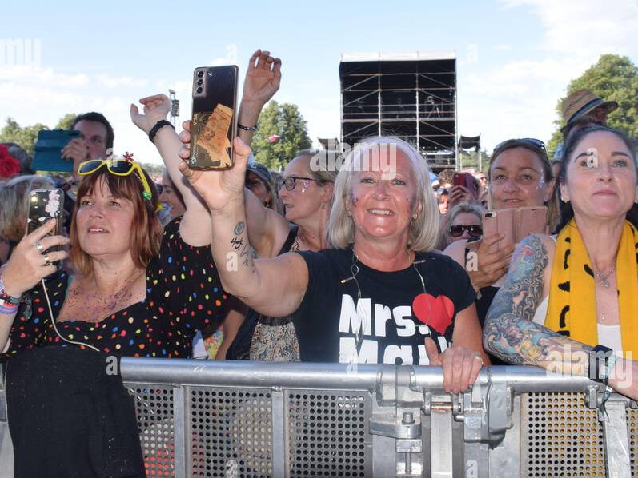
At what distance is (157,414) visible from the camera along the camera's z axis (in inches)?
91.6

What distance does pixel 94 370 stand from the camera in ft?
7.61

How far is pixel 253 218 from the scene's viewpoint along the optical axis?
3661mm

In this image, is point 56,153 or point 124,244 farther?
point 56,153

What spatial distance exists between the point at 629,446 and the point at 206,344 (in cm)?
286

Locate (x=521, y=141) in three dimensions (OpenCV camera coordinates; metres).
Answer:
(1.30, -0.62, 4.11)

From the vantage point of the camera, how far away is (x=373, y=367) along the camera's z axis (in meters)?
2.11

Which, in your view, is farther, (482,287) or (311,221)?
(311,221)

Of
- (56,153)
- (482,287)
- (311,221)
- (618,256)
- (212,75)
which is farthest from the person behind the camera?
(56,153)

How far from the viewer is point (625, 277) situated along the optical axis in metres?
2.53

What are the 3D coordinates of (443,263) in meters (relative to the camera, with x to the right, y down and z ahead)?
(0.55, 0.11, 2.86)

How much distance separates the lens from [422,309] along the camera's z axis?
8.69ft

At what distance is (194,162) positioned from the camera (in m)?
2.07

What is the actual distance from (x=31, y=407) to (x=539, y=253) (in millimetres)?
1939

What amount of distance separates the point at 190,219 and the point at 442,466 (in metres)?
1.24

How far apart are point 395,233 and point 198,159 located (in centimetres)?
103

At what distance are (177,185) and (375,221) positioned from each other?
83cm

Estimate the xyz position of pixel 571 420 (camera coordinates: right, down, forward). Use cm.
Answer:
(83, 59, 215)

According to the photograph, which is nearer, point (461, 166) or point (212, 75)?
point (212, 75)

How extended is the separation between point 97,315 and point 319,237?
1.88 meters

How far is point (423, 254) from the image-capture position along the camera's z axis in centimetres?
293

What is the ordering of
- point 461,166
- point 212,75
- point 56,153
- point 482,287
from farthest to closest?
point 461,166 → point 56,153 → point 482,287 → point 212,75

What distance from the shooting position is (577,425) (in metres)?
2.14
